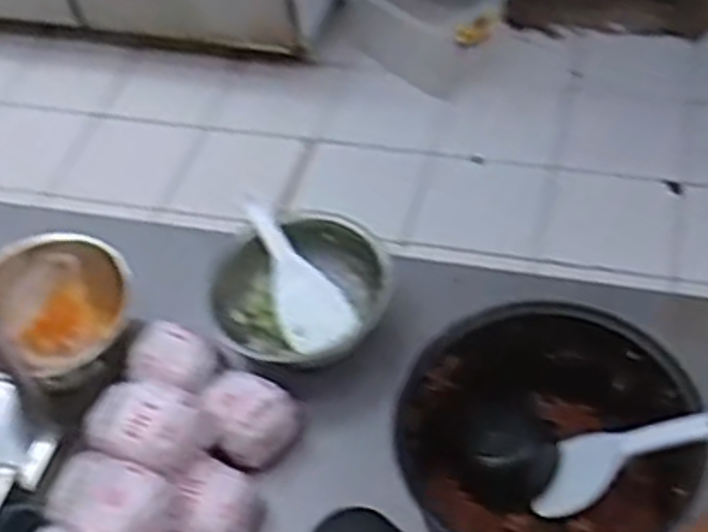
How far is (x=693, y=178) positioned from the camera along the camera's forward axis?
6.870ft

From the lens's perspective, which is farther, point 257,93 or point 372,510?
point 257,93

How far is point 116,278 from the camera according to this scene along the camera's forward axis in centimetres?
98.8

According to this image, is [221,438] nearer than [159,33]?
Yes

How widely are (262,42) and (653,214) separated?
3.494 feet

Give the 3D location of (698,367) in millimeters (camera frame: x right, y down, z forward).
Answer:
(658, 194, 1800)

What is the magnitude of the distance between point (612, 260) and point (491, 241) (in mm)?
411

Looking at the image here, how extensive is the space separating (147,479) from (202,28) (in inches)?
74.19

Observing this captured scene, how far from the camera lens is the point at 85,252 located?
3.217 feet

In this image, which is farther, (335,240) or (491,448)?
(335,240)

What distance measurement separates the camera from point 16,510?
830mm

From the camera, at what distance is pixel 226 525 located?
0.795m

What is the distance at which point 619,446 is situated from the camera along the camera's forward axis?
28.91 inches

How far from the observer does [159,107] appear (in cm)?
247.3

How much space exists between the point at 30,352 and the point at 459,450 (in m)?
0.438

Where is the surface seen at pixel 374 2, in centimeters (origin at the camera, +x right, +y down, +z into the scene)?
(5.0, -61.9, 229.6)

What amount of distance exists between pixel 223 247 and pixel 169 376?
19.1cm

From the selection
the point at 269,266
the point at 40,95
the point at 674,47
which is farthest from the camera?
the point at 40,95

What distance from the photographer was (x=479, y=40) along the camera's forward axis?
2.350m

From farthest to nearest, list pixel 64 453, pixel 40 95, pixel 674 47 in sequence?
1. pixel 40 95
2. pixel 674 47
3. pixel 64 453

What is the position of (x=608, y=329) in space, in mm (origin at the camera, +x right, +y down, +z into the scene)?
(211, 53, 786)

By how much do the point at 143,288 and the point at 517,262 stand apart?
1.068m

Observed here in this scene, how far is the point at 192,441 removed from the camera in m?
0.804
